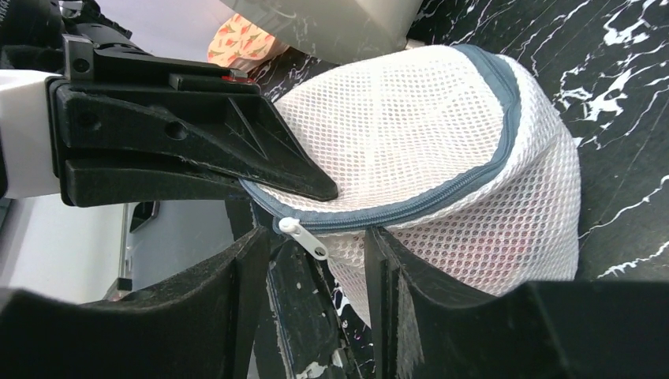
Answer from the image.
Side of the laundry bag at (x=426, y=124) with respect to the end effector: left or right?
Right

How much further along its pointing direction must the tool tip go to reach the level of the laundry bag at (x=426, y=124)? Roughly is fine. Say it as you would aloud.
Three inches

